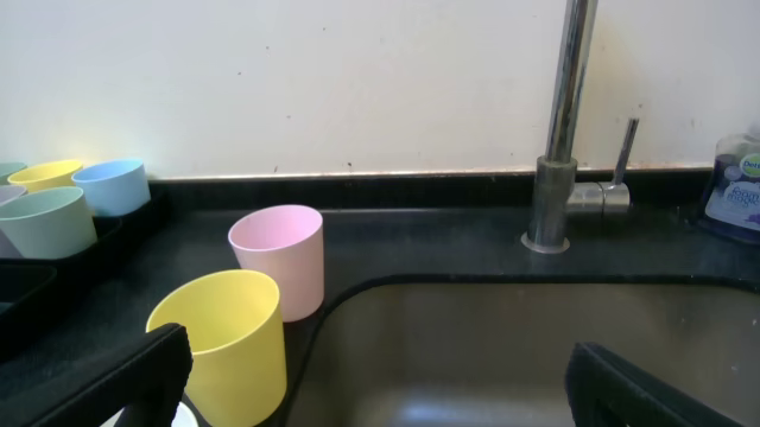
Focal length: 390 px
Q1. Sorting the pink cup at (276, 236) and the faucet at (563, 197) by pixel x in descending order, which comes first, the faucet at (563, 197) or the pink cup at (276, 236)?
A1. the faucet

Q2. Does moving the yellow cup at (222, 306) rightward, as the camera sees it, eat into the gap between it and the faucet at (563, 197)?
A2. yes

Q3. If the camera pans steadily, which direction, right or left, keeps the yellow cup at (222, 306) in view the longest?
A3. left

